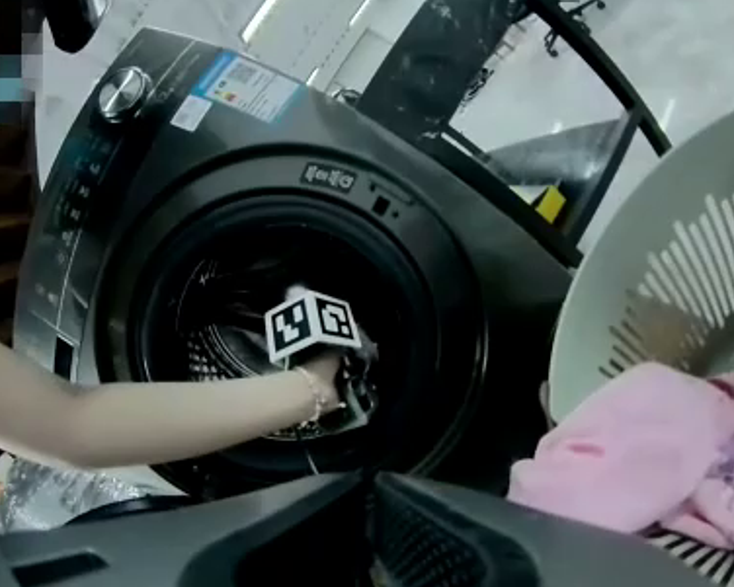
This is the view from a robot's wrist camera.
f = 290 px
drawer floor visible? No
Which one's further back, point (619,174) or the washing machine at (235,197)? point (619,174)
